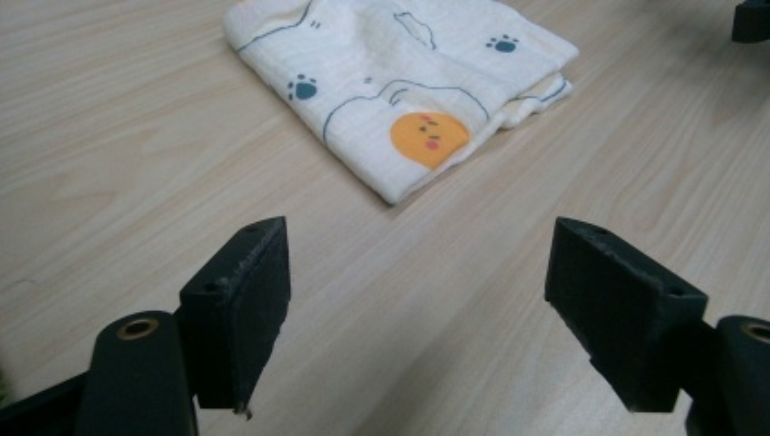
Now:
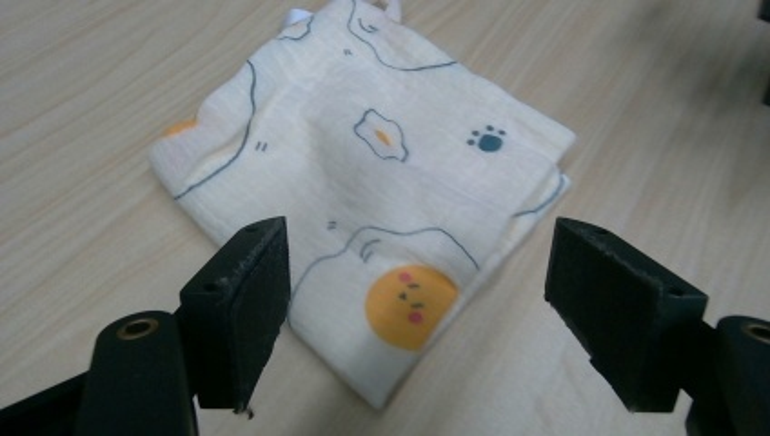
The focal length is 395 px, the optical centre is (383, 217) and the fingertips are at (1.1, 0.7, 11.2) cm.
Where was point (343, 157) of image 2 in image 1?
[383, 33]
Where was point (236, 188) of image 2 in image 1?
[294, 42]
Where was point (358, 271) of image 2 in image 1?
[387, 109]
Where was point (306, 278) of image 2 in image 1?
[343, 106]
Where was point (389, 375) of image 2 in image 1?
[406, 177]
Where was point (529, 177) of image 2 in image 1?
[537, 69]
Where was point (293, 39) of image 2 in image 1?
out of view
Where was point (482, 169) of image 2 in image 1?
[497, 62]
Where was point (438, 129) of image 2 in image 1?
[463, 34]
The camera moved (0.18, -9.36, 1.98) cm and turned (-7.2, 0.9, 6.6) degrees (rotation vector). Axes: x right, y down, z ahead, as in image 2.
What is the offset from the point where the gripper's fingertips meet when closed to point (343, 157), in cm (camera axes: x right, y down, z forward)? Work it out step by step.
Same point in image 1: (383, 33)
Lens distortion: small
Corrected for the turn = (383, 33) rotated by (7.2, -0.9, -6.6) degrees = (351, -30)
Disparity in y = -30 − 157 = -187 px
Pixels from centre = -30 − 217 = -247 px
Depth = (focal length × move down − pixels from centre × move ahead) ÷ disparity = (395 × (-9.36) − (-247) × 1.98) ÷ (-187) = (-3697.2 − (-489.06)) ÷ (-187) = -3208.14 ÷ (-187) = 17.2 cm
Right of the camera = (x − centre x) × depth ÷ focal length = (343 − 383) × 17.2 ÷ 395 = -1.7 cm
Down from the camera = (y − centre y) × depth ÷ focal length = (157 − 217) × 17.2 ÷ 395 = -2.6 cm
Offset = (right, down, depth) − fingertips = (-1.7, -2.6, 17.2) − (1.1, 0.7, 11.2) = (-2.8, -3.3, 6.0) cm
Between the fingers? no
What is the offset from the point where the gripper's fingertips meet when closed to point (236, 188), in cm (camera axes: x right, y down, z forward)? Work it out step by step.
Same point in image 1: (294, 42)
Lens distortion: small
Corrected for the turn = (294, 42) rotated by (7.2, -0.9, -6.6) degrees = (257, -9)
Disparity in y = -9 − 188 = -197 px
Pixels from centre = -9 − 217 = -226 px
Depth = (focal length × move down − pixels from centre × move ahead) ÷ disparity = (395 × (-9.36) − (-226) × 1.98) ÷ (-197) = (-3697.2 − (-447.48)) ÷ (-197) = -3249.72 ÷ (-197) = 16.5 cm
Right of the camera = (x − centre x) × depth ÷ focal length = (236 − 383) × 16.5 ÷ 395 = -6.1 cm
Down from the camera = (y − centre y) × depth ÷ focal length = (188 − 217) × 16.5 ÷ 395 = -1.2 cm
Offset = (right, down, depth) − fingertips = (-6.1, -1.2, 16.5) − (1.1, 0.7, 11.2) = (-7.2, -1.9, 5.3) cm
Between the fingers? no
